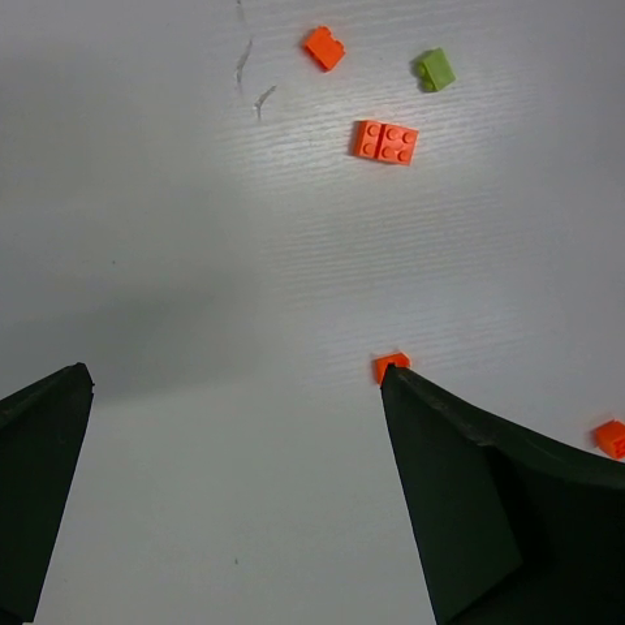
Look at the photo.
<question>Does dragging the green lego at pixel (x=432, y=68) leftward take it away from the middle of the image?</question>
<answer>no</answer>
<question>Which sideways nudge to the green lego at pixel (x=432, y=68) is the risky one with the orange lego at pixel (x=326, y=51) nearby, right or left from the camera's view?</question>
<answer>left</answer>
